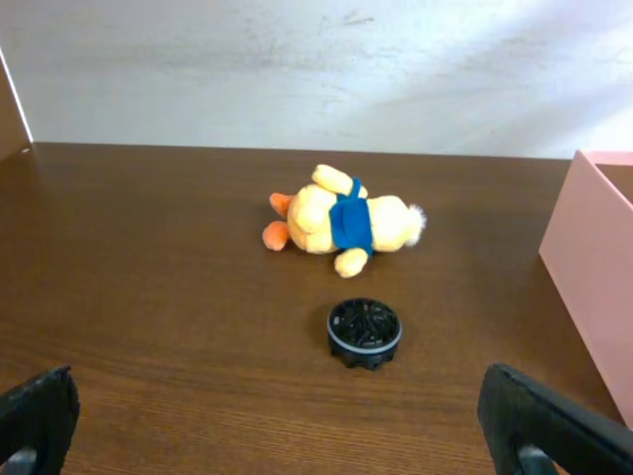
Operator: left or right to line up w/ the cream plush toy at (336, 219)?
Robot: Right.
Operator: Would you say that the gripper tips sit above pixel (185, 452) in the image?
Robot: Yes.
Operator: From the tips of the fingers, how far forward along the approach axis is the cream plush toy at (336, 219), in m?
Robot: 0.28 metres.
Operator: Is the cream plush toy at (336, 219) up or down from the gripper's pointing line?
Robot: Down.
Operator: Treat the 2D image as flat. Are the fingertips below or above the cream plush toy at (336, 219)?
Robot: Below.
